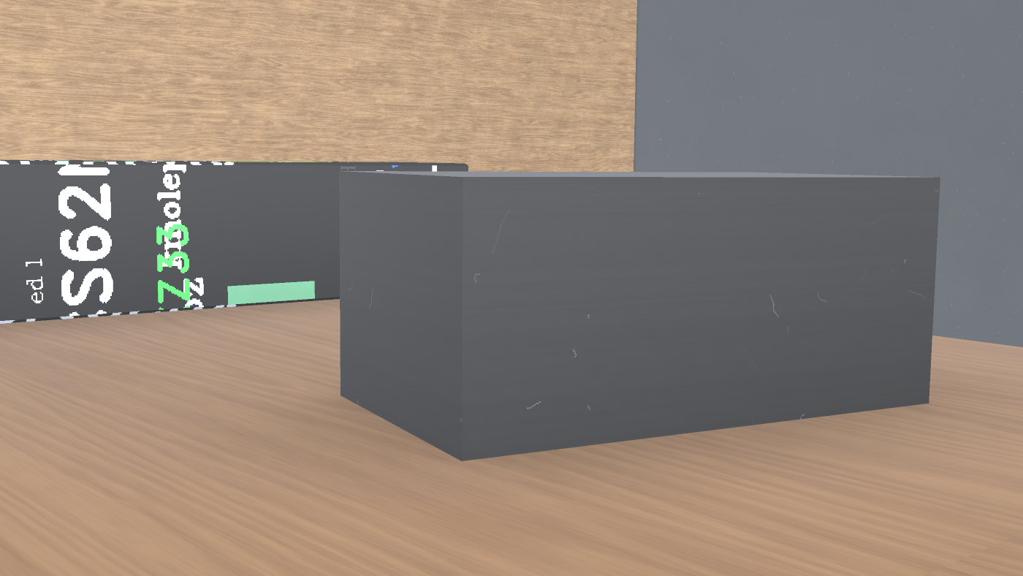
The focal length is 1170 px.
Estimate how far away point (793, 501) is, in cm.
15.4
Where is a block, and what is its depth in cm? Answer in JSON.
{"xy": [630, 302], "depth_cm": 18.4}
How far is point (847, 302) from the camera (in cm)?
20.5
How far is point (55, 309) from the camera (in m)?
0.312
